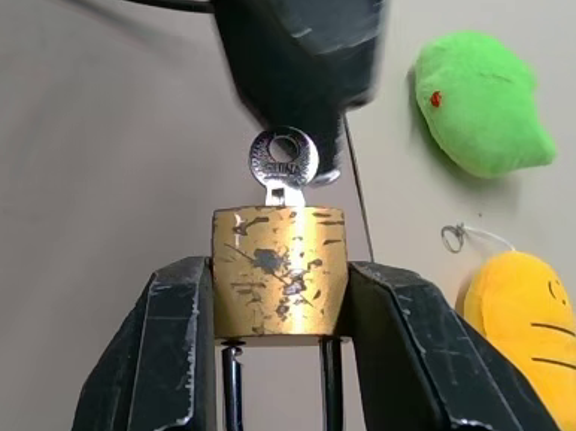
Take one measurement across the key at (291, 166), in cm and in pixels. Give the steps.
True size ≈ 1.3 cm
Edges: (249, 166), (317, 166)
Size in pixels = 317 - 249 = 68 px
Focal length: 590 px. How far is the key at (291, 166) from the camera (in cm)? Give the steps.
Depth = focal length × true size / size in pixels = 590 × 1.3 / 68 = 11.3 cm
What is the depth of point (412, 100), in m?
0.37
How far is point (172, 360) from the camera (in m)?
0.07
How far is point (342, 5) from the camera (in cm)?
9.6
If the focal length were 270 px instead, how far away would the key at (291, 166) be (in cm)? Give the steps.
Depth = focal length × true size / size in pixels = 270 × 1.3 / 68 = 5.2 cm
